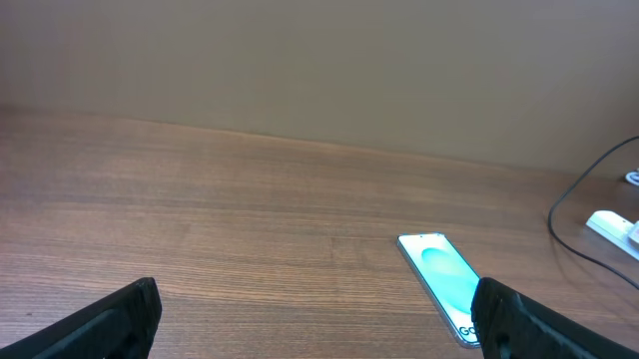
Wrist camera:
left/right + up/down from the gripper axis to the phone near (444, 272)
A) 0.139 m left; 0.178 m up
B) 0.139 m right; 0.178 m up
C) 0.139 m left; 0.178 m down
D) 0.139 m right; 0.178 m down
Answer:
D
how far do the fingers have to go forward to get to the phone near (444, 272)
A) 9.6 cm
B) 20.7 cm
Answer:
B
